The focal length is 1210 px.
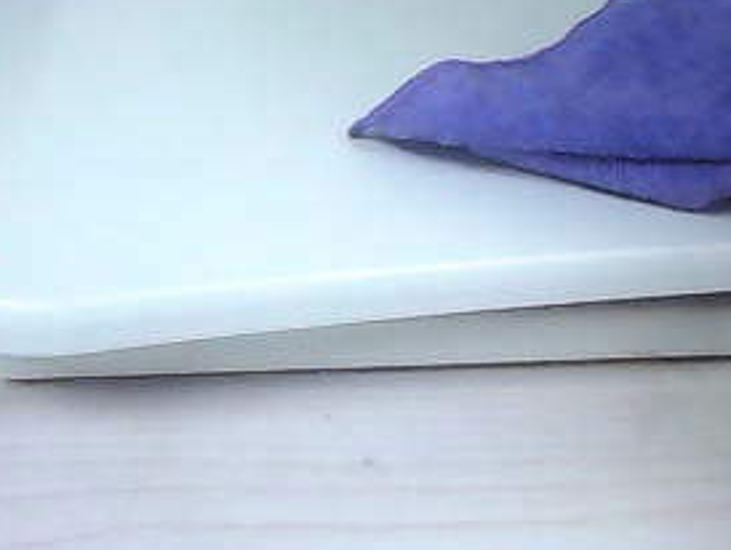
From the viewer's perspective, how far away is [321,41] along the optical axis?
1.468 feet

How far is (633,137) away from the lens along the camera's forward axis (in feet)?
1.12

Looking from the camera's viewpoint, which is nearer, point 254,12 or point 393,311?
point 393,311

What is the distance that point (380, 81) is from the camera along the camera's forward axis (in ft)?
1.39

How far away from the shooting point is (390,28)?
46.1 cm

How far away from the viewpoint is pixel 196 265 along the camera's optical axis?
32.9cm

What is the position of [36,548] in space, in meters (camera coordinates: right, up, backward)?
(-0.084, -0.070, -0.322)

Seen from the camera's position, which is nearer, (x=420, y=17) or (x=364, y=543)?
(x=364, y=543)

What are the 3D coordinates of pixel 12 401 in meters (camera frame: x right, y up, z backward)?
(-0.103, -0.037, -0.367)

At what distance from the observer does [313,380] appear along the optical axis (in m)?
0.38

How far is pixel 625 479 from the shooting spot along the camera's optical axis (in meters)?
0.34

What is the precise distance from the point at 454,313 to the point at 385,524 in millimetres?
63

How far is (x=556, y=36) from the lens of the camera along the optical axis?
1.499 ft

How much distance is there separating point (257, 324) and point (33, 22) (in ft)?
0.61

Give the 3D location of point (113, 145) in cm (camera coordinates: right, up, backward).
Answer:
(-7.7, 4.0, -37.9)

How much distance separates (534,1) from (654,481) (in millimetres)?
224

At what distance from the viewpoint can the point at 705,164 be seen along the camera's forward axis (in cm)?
34.2

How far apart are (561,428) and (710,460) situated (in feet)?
0.14

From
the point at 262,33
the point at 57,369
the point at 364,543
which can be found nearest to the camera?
the point at 364,543

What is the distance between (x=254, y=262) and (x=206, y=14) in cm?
16.9

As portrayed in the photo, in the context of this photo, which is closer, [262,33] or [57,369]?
[57,369]

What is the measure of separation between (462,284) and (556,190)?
0.05m

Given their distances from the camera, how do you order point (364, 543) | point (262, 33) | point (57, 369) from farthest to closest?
point (262, 33) → point (57, 369) → point (364, 543)
